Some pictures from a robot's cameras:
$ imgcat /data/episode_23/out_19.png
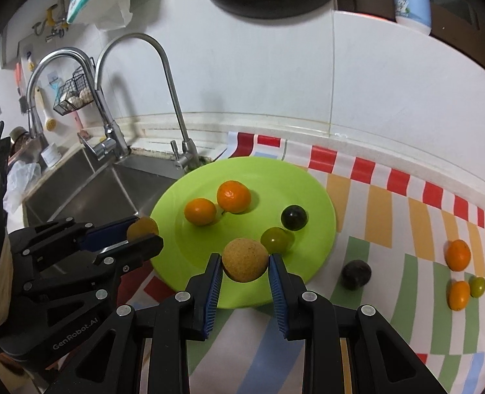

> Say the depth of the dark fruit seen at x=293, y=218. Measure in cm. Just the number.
20.2
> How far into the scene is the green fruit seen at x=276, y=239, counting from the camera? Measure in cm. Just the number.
18.4
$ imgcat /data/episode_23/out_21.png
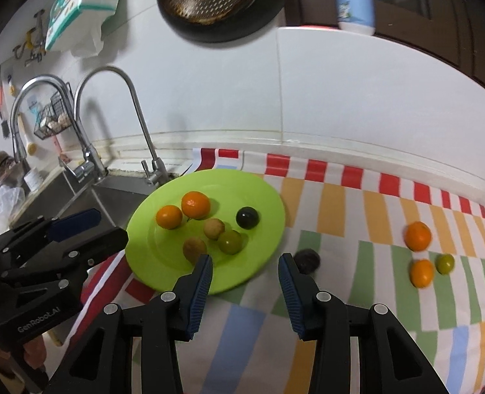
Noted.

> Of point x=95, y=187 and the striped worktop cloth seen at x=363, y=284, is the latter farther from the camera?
No
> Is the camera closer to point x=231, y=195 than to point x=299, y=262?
No
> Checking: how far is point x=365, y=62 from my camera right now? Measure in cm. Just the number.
20.5
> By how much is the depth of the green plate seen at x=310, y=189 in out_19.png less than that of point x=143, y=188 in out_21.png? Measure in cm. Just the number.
15.5
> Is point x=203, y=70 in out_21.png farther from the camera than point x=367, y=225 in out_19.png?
Yes
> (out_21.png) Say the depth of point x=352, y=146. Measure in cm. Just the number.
30.3
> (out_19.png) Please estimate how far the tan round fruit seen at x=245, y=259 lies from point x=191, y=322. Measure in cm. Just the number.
5.0
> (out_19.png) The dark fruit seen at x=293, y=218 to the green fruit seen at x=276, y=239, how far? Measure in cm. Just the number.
3.4
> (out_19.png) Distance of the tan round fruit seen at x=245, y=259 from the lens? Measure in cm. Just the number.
10.7
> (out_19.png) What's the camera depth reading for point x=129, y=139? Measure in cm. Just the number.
52.4
